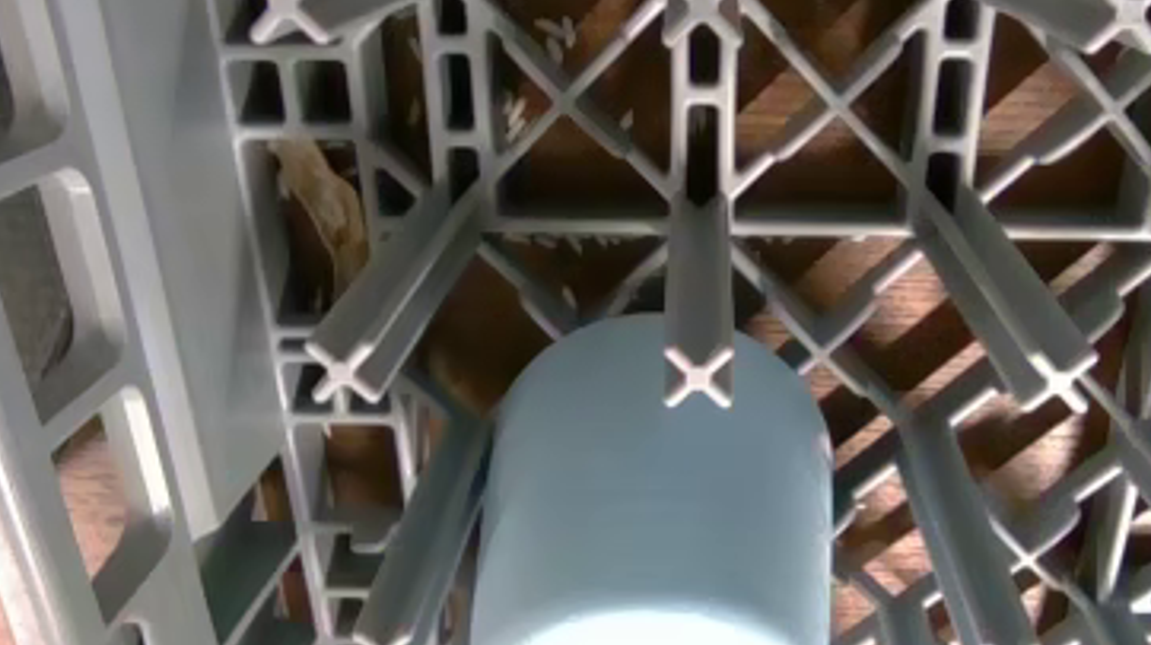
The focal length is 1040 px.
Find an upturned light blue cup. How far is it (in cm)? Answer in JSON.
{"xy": [647, 573], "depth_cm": 16.0}
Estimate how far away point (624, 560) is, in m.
0.16
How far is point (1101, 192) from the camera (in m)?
0.22
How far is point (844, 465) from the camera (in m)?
0.25
